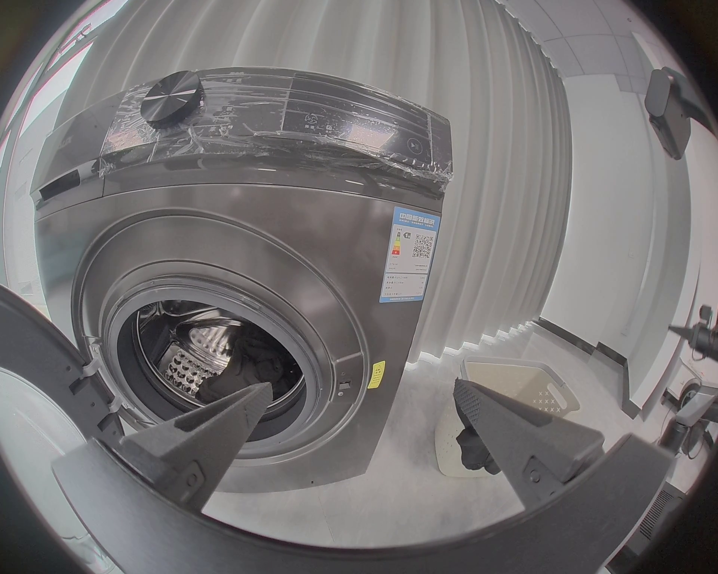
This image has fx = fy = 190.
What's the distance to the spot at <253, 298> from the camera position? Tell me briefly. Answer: 18.6 centimetres from the camera.
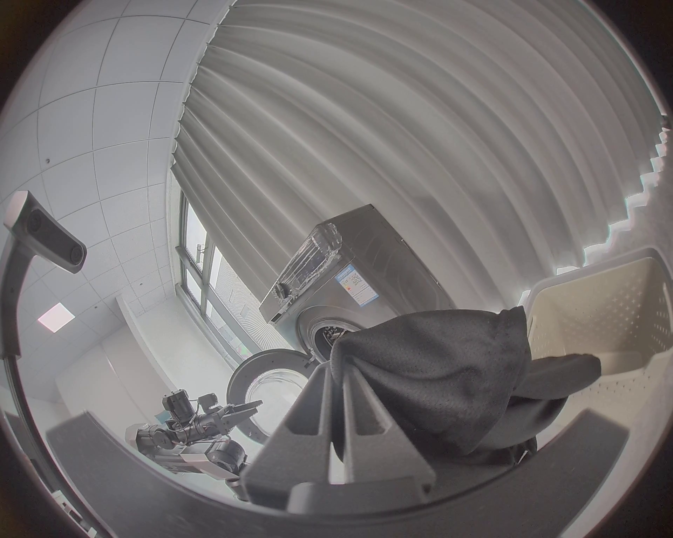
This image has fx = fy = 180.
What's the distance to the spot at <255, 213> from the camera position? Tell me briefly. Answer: 112.8 centimetres from the camera.
